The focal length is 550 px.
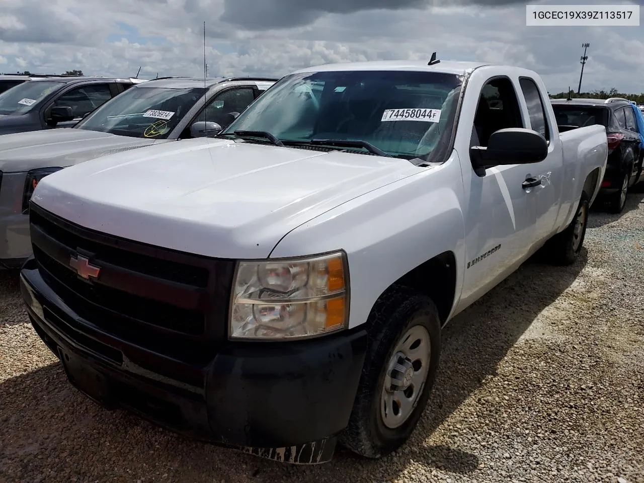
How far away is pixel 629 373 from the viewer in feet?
11.4

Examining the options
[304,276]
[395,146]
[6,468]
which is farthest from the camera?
[395,146]

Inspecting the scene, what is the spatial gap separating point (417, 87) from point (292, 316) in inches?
72.9

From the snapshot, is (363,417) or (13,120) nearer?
(363,417)

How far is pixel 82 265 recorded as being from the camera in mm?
2211

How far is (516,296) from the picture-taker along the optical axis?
476 centimetres

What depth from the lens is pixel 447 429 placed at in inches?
111

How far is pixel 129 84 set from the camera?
26.6ft

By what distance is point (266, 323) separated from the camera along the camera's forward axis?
6.29 ft

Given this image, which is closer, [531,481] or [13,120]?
[531,481]

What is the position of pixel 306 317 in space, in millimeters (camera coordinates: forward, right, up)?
(1930, -55, -263)

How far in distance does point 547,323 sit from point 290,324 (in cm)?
294

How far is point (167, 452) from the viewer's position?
2.59 meters

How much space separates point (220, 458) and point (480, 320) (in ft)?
7.91

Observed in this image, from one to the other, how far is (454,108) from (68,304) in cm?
216

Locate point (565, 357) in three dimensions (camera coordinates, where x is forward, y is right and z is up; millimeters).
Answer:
(3650, 1604, -767)

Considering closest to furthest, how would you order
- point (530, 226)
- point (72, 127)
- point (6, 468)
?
point (6, 468)
point (530, 226)
point (72, 127)

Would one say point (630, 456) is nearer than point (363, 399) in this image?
No

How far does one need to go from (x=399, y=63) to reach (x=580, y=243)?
3.18 metres

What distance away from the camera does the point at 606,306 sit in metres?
4.54

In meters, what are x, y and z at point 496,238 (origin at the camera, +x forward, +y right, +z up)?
(3.16, 0.99, 0.02)

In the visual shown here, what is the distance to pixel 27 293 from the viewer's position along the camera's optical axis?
267 cm

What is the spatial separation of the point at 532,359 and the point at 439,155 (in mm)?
1659
